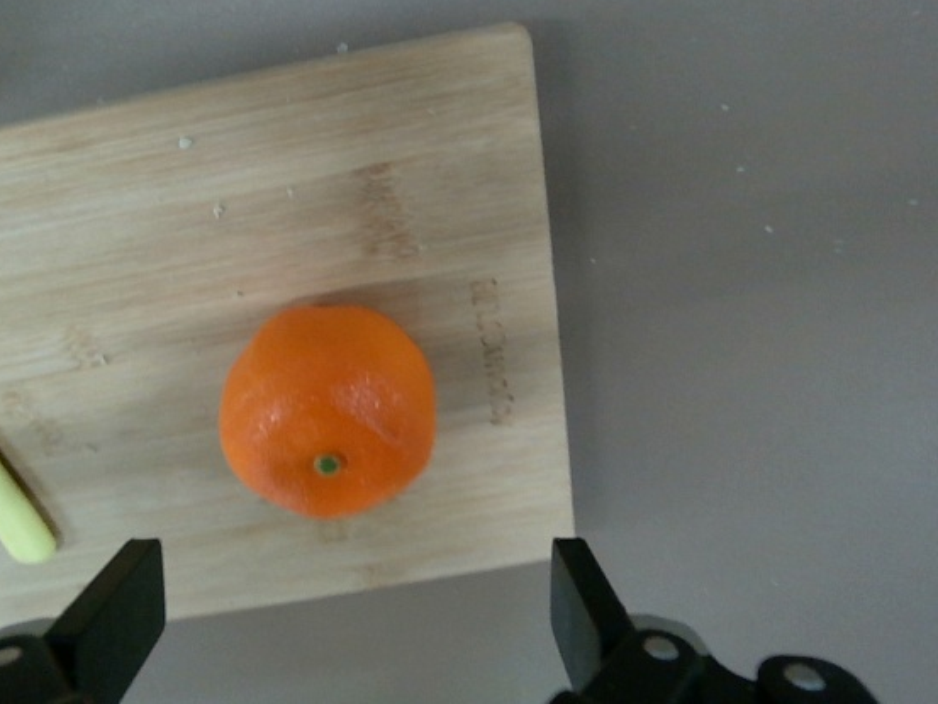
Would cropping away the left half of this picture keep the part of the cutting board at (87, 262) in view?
no
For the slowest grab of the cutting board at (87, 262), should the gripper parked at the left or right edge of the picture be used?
right
